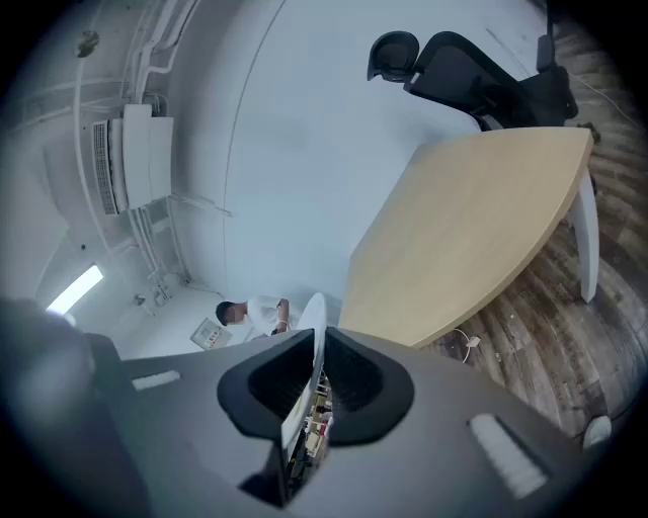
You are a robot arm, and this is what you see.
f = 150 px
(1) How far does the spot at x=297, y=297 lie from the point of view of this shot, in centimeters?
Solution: roughly 184.8cm
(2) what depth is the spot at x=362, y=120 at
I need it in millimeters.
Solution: roughly 796mm
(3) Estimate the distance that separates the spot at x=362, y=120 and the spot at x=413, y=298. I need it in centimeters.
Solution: roughly 108.3cm
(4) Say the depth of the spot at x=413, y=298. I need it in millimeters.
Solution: roughly 372mm
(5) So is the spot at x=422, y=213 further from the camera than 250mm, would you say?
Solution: yes
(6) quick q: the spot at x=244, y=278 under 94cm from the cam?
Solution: no
